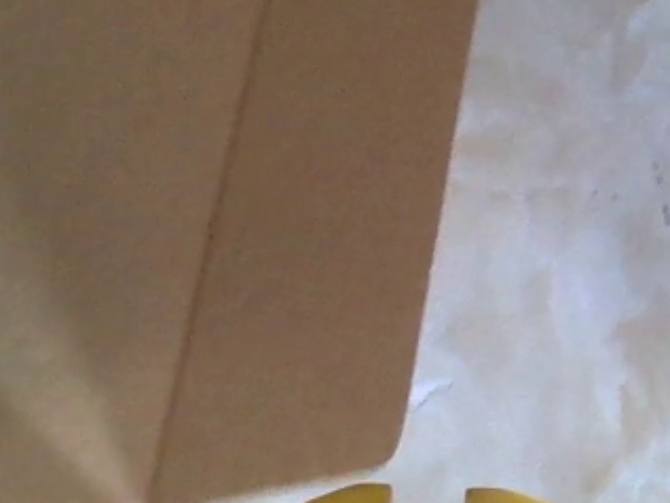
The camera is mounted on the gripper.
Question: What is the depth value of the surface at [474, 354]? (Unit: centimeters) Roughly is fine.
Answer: 22 cm.

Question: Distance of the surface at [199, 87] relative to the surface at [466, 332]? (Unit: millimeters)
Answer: 90 mm.

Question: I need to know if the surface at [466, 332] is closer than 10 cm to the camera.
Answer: No.

